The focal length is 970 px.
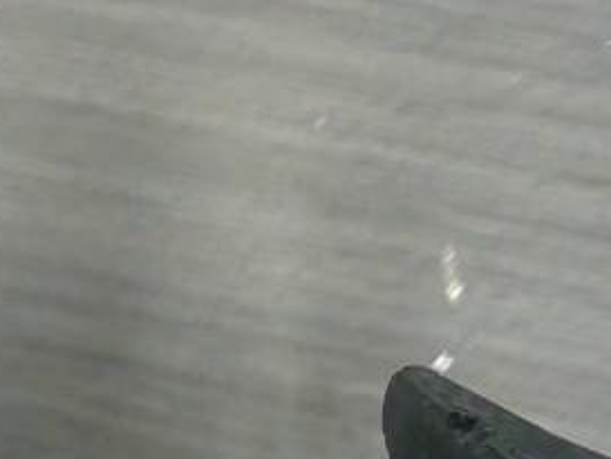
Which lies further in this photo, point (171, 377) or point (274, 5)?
point (274, 5)

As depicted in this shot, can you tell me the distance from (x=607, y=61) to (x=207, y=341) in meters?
0.10

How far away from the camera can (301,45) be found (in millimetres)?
209

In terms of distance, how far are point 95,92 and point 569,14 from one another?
10.2 cm

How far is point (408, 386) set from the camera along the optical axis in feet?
0.47

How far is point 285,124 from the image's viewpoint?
203mm

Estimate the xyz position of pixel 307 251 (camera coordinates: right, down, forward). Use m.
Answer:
(0.000, 0.005, 0.196)

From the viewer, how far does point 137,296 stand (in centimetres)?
18.8

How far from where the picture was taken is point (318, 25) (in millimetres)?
211

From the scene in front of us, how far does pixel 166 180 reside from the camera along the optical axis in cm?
19.5

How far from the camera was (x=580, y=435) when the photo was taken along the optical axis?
0.642 feet

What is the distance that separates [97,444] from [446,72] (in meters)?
0.10

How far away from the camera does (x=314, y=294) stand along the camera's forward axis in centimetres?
19.4

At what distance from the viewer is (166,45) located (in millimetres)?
204

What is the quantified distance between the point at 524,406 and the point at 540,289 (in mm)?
23

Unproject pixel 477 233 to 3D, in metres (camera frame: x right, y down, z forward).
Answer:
(0.033, 0.001, 0.204)

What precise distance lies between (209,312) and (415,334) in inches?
1.58

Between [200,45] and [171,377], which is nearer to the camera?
[171,377]

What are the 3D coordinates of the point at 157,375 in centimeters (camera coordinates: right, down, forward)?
(-2.9, 2.8, 18.4)

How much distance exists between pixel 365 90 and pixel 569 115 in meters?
0.04
